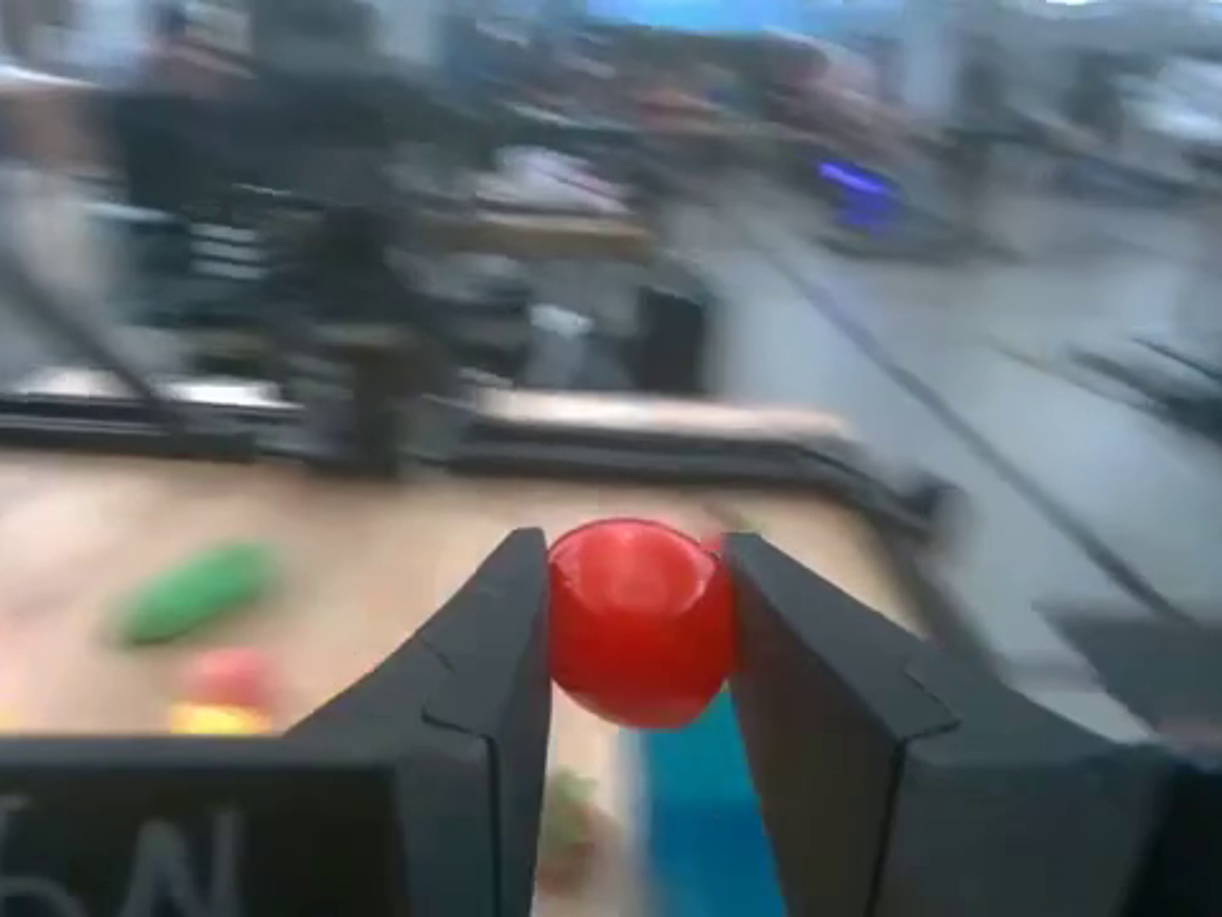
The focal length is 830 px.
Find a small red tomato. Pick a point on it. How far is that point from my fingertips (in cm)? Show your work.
Where the fingertips would meet: at (635, 596), depth ≈ 10.9 cm
Small red tomato: at (645, 645), depth ≈ 9.3 cm
Ahead = object depth − fingertip depth = 9.3 − 10.9 = -1.6 cm
Right of the fingertips ≈ 0.0 cm
Down from the fingertips ≈ 0.3 cm
Distance = √(ahead² + right² + down²) = √((-1.6)² + 0.0² + 0.3²) = 1.6 cm
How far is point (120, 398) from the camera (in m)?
0.62
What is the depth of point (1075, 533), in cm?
236.8
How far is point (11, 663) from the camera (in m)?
0.41
